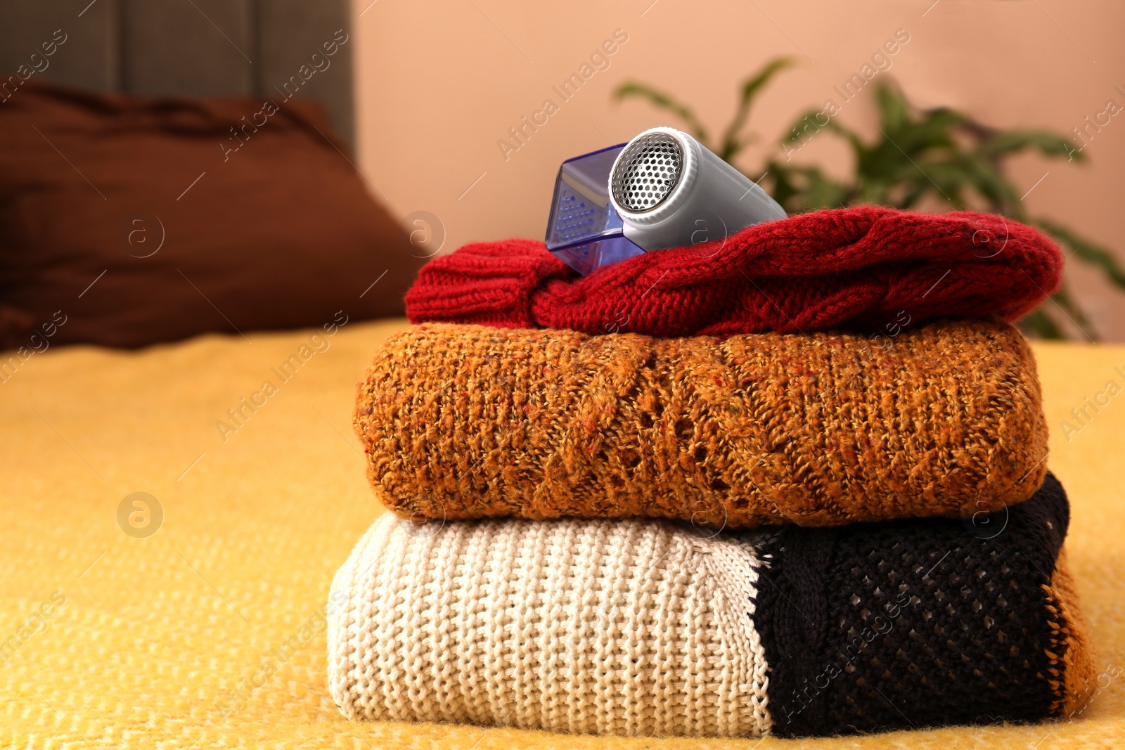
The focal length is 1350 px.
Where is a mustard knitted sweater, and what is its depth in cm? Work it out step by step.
Position in the image: (703, 427)
Opposite edges: (354, 421), (1046, 427)
Apparent size = √((1046 − 354)² + (427 − 421)²) = 692 px
Physical size ≈ 31.5 cm
Depth = focal length × physical size ÷ apparent size = 1350 × 31.5 ÷ 692 = 61.5 cm
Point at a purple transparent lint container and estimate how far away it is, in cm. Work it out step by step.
Position in the image: (588, 215)
Opposite edges: (585, 154), (588, 273)
Apparent size = √((588 − 585)² + (273 − 154)²) = 119 px
Physical size ≈ 6.1 cm
Depth = focal length × physical size ÷ apparent size = 1350 × 6.1 ÷ 119 = 69.2 cm
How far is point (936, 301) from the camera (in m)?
0.628
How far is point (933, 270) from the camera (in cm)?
62.0
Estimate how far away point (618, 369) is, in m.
0.619
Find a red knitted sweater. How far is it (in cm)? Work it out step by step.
Position in the image: (757, 277)
Opposite edges: (406, 296), (1059, 260)
Apparent size = √((1059 − 406)² + (296 − 260)²) = 654 px
Physical size ≈ 30.9 cm
Depth = focal length × physical size ÷ apparent size = 1350 × 30.9 ÷ 654 = 63.8 cm
